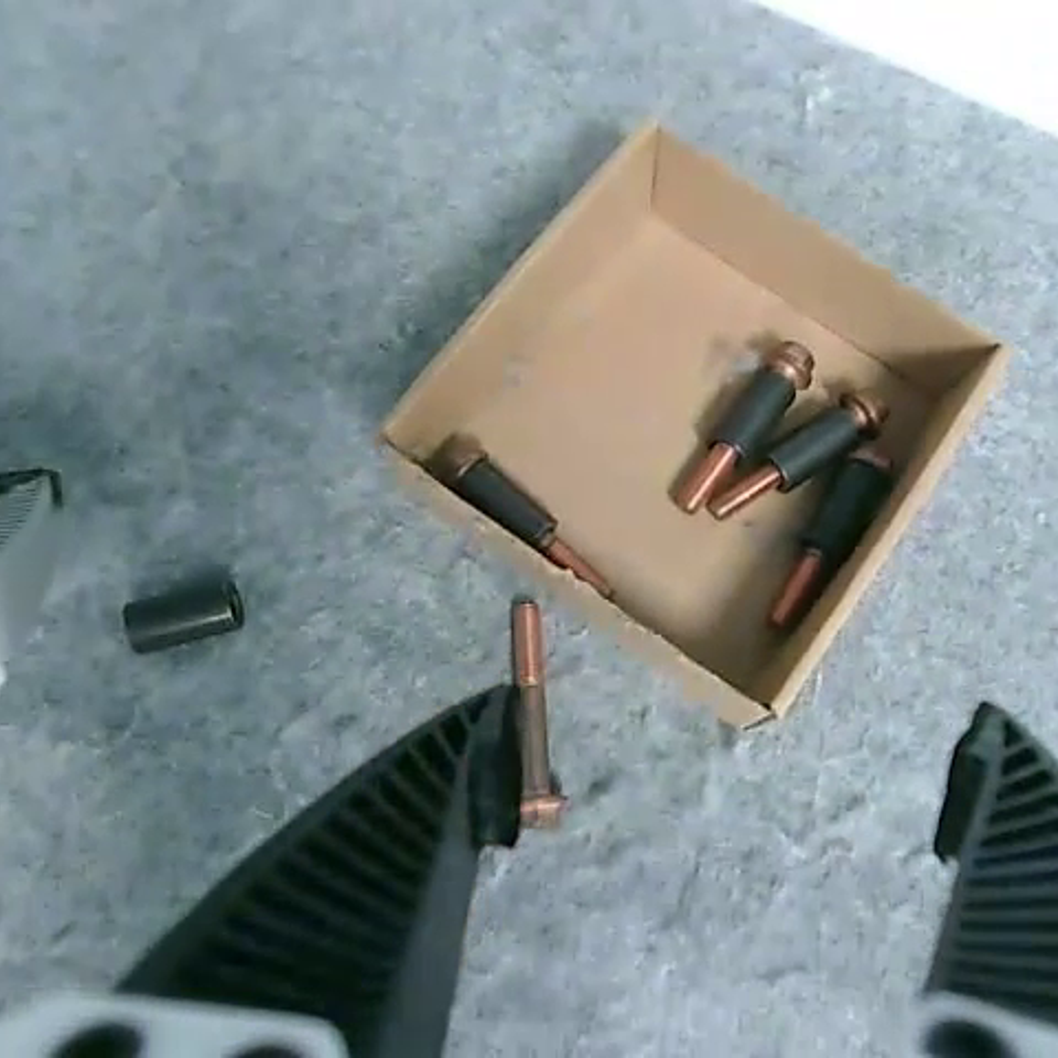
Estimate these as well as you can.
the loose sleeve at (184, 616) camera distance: 33 centimeters
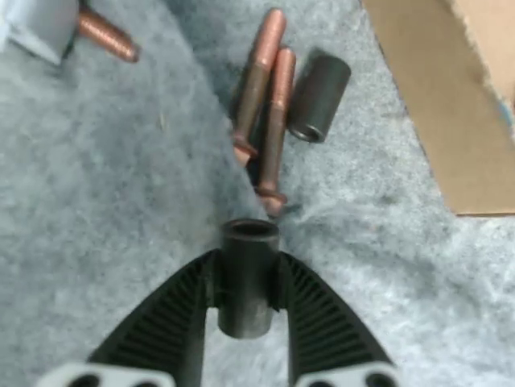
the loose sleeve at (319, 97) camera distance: 16 centimeters
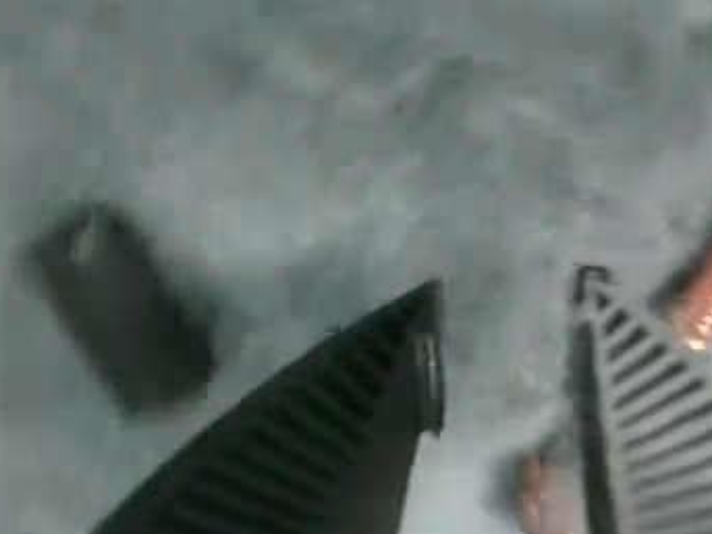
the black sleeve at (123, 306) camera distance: 15 centimeters
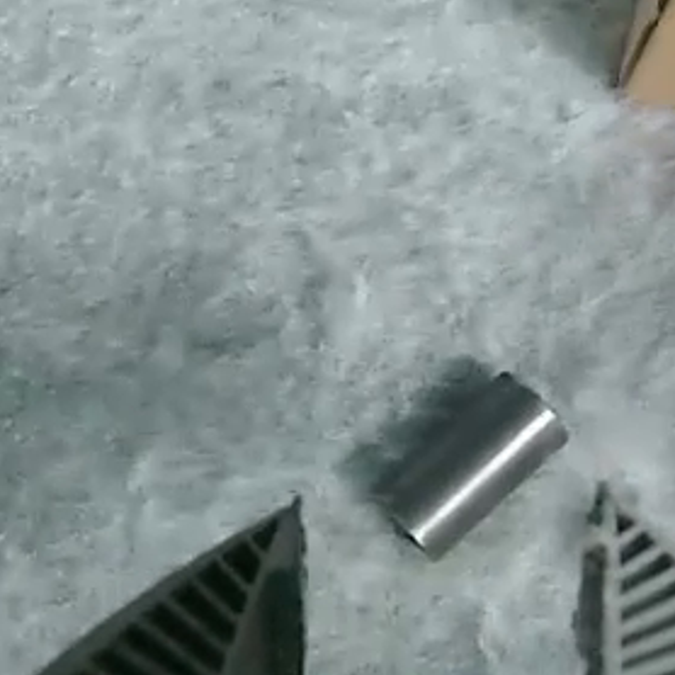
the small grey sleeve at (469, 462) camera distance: 19 centimeters
